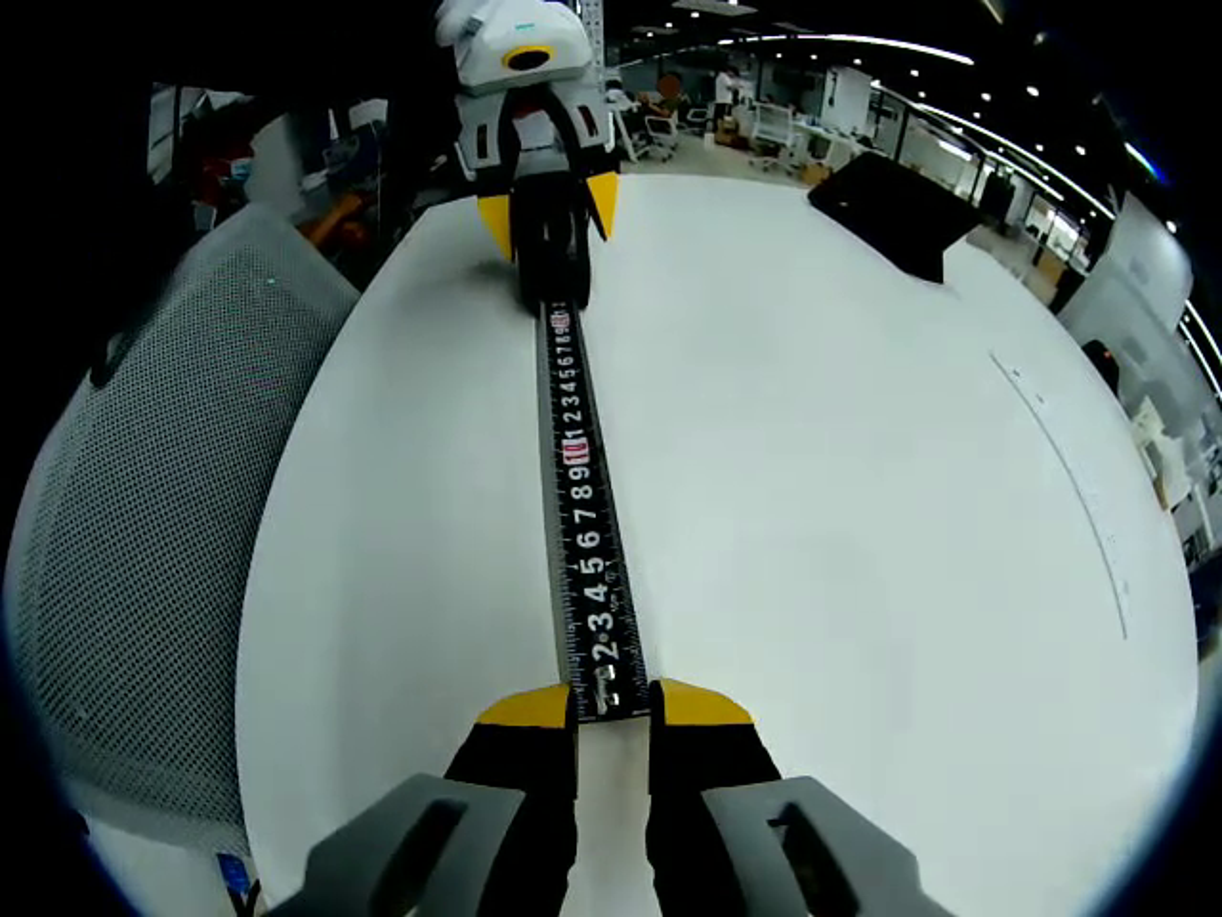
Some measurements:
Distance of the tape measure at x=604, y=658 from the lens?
As far as I can tell, the tape measure at x=604, y=658 is 11.8 cm from the camera.
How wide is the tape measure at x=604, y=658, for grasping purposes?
The tape measure at x=604, y=658 is approximately 2.4 cm in width.
